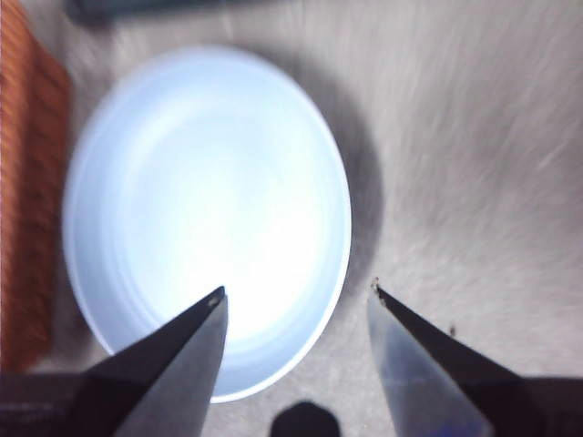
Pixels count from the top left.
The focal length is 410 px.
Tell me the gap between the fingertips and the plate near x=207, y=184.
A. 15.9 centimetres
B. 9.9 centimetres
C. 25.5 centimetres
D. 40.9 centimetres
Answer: A. 15.9 centimetres
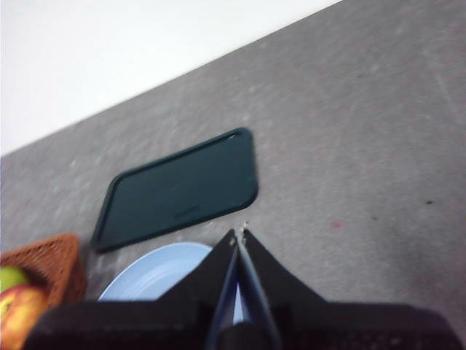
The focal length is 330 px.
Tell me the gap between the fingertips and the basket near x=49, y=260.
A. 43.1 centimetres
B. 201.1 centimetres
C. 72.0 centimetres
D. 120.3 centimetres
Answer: A. 43.1 centimetres
